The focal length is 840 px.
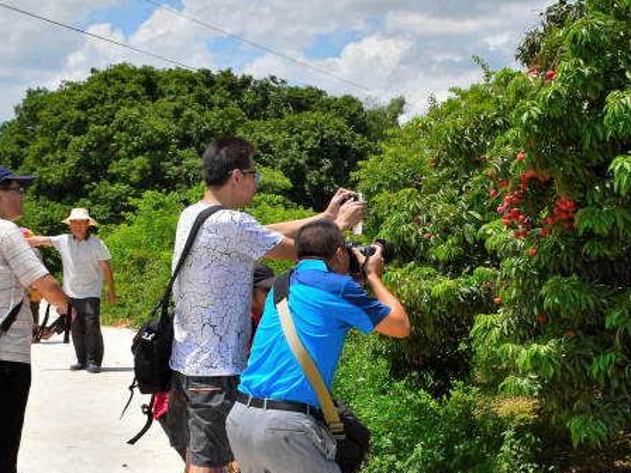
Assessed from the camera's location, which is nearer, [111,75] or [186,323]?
[186,323]

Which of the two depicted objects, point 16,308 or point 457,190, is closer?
point 16,308

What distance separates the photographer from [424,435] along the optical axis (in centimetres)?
694

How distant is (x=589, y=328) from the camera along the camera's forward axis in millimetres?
5364

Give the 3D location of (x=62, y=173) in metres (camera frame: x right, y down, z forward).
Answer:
(-9.18, -2.22, 32.40)

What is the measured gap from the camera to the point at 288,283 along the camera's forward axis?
127 inches

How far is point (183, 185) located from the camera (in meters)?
29.3

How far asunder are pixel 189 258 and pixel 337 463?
109cm

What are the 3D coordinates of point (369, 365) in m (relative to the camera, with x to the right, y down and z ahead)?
(0.57, 1.35, 8.72)

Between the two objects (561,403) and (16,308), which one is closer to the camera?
(16,308)

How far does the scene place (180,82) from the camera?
40.1 meters

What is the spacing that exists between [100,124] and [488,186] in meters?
28.9

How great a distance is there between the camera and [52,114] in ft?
123

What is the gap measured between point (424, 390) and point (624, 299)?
4208 mm

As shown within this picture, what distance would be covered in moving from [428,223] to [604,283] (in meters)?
2.17

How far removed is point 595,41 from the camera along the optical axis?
491 cm

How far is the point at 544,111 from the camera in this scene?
191 inches

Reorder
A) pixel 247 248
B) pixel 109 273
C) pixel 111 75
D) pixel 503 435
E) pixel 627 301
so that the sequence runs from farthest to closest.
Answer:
pixel 111 75, pixel 109 273, pixel 503 435, pixel 627 301, pixel 247 248

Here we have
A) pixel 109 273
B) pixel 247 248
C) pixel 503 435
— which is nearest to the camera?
pixel 247 248

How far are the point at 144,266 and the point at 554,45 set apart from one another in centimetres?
1405

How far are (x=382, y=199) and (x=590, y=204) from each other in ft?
11.1

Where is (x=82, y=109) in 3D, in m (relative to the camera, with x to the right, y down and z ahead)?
(-9.46, -5.15, 36.41)

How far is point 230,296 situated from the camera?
3617 millimetres
